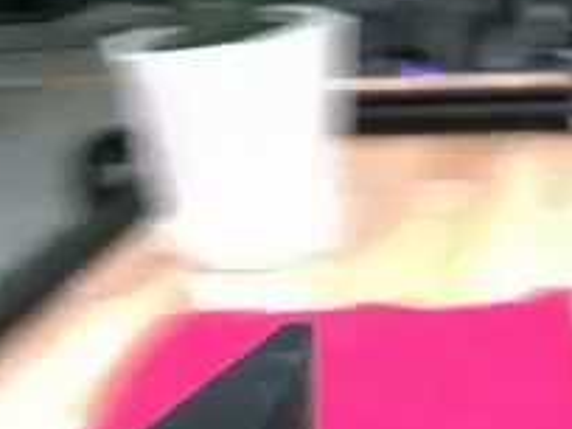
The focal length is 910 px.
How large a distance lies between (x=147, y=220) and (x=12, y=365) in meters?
0.19

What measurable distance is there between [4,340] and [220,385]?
18.64 inches

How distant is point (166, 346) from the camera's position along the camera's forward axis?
48.8cm

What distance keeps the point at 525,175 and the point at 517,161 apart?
30 mm

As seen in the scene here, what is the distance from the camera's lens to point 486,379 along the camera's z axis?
16.41 inches

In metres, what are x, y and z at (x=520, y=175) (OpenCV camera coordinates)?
(0.173, -0.029, 0.657)

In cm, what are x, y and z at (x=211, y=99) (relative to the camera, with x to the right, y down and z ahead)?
(-4.2, -6.6, 52.8)

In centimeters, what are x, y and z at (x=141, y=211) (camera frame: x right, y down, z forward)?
(-10.3, -0.2, 67.4)

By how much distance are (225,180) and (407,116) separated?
27.7 cm

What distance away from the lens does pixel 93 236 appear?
629mm

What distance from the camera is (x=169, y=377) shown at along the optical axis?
461 mm

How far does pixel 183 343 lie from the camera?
0.49m

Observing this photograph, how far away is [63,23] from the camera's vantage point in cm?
546.7

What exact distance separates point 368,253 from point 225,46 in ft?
0.52

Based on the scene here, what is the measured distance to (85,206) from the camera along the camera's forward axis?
0.74m

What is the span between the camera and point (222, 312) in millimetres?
515

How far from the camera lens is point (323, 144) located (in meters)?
0.57

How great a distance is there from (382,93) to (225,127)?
0.33 m
